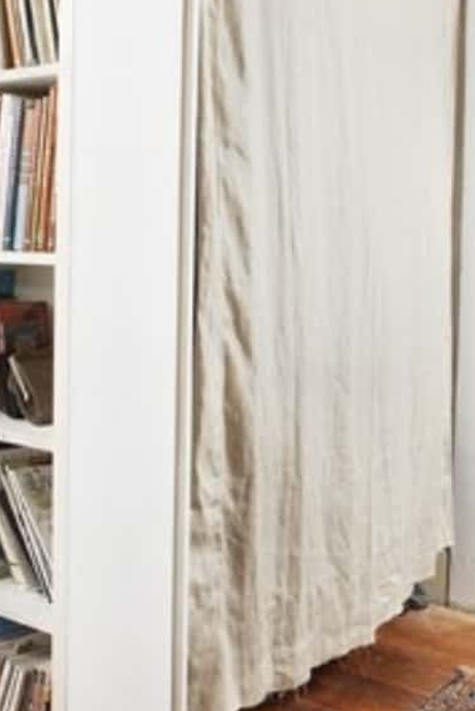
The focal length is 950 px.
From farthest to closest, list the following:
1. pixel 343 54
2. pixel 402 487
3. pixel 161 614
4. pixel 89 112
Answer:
pixel 402 487, pixel 343 54, pixel 161 614, pixel 89 112

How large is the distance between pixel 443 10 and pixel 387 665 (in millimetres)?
1882

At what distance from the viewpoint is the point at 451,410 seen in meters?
3.05

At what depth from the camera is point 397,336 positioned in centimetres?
263

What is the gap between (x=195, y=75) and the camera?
1.82 metres

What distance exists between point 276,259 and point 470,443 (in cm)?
122

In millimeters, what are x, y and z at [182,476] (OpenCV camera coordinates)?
(-109, 234, 1907)

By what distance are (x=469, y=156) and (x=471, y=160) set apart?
15 mm

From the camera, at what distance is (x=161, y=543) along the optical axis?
1.88 m

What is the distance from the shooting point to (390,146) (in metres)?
2.55

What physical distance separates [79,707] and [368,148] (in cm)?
149

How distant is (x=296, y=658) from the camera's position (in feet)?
7.52

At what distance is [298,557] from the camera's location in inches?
89.8

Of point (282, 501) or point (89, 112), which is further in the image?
point (282, 501)

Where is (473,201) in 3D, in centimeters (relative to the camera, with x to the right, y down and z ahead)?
(73, -48, 297)

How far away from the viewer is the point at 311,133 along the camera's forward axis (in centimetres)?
219

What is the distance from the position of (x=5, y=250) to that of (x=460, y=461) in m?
1.83

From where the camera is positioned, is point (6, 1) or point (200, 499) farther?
point (200, 499)

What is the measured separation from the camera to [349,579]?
8.08 feet

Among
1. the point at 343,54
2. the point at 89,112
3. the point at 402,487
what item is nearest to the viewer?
the point at 89,112

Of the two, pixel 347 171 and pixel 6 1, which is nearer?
pixel 6 1

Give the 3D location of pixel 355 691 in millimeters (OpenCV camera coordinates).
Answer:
(303, 859, 2584)

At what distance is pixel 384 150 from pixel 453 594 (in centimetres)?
148
